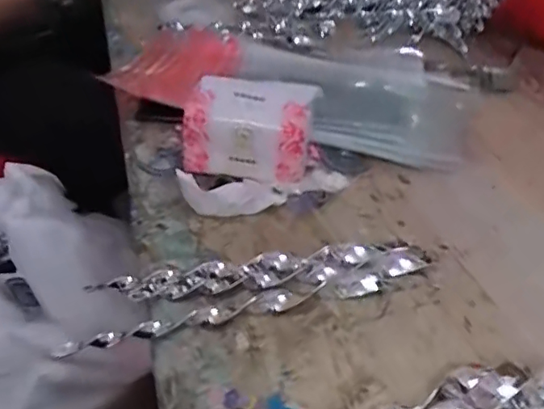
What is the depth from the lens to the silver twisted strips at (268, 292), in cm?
47.6
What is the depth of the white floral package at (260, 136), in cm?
59.3
